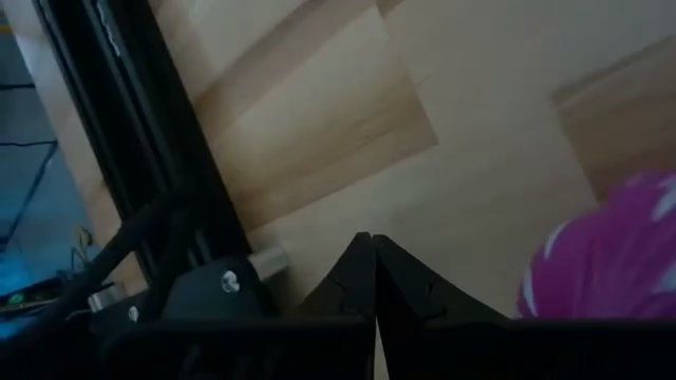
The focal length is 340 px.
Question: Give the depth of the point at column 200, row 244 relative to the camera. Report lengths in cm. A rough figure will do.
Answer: Estimated at 16 cm.

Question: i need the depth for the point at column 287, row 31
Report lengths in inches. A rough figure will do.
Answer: Estimated at 5 in.

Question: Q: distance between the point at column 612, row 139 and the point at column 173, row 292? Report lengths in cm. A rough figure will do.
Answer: Close to 17 cm.

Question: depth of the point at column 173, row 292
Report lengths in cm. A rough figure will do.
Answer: Its depth is about 16 cm.

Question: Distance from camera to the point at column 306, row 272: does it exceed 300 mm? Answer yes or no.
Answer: No

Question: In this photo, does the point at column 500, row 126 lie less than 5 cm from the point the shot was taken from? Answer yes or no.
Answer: No

